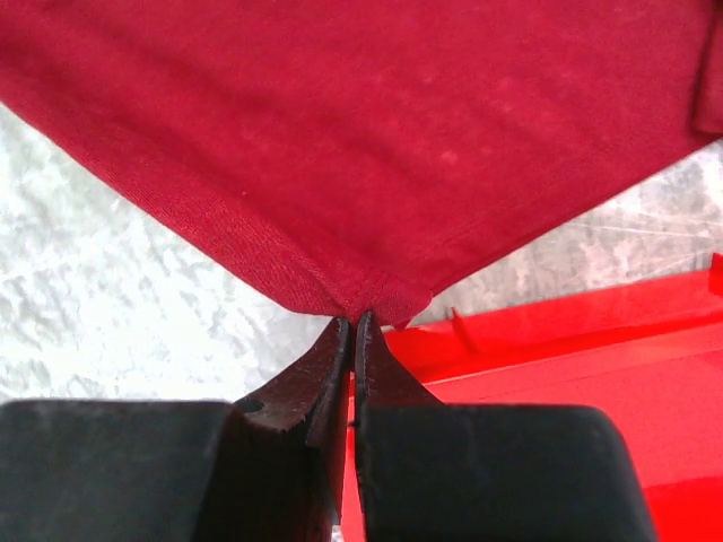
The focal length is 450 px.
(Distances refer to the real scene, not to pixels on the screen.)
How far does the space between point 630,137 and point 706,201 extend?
62mm

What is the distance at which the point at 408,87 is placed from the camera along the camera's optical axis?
0.204 m

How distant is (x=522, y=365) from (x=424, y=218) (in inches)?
3.40

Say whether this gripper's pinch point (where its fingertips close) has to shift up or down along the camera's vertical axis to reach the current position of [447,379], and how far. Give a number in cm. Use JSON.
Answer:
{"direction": "down", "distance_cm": 2.5}

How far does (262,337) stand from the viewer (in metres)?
0.248

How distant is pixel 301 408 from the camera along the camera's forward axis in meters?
0.073

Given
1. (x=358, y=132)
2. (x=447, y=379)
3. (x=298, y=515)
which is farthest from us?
(x=358, y=132)

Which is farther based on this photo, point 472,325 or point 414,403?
point 472,325

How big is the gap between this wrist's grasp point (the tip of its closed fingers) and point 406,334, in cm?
8.8

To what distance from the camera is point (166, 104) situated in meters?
0.186

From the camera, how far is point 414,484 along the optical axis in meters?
0.030

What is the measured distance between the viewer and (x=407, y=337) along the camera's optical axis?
230mm

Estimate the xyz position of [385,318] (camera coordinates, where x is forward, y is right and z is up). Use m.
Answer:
(0.167, 0.006, -0.019)

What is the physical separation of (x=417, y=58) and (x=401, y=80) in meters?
0.012

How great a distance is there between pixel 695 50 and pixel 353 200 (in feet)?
0.579

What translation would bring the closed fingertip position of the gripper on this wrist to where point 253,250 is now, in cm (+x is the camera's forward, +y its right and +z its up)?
(1.1, -3.7, 2.5)

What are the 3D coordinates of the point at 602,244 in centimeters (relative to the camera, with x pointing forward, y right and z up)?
(24.2, 12.7, 1.3)

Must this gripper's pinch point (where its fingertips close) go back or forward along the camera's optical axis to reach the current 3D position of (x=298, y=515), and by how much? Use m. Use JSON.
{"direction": "back", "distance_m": 0.090}

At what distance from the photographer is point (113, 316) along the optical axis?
237mm

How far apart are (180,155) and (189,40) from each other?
0.051 m

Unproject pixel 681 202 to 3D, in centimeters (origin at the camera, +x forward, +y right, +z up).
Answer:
(23.7, 16.8, 3.6)

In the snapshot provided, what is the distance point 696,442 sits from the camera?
0.295 meters

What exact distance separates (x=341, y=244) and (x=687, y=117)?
18.3 centimetres

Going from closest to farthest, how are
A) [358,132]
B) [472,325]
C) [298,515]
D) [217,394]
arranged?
1. [298,515]
2. [358,132]
3. [472,325]
4. [217,394]

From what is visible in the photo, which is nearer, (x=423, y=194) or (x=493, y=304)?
(x=423, y=194)

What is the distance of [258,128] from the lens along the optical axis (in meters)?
0.201

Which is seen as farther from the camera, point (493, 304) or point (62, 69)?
point (493, 304)
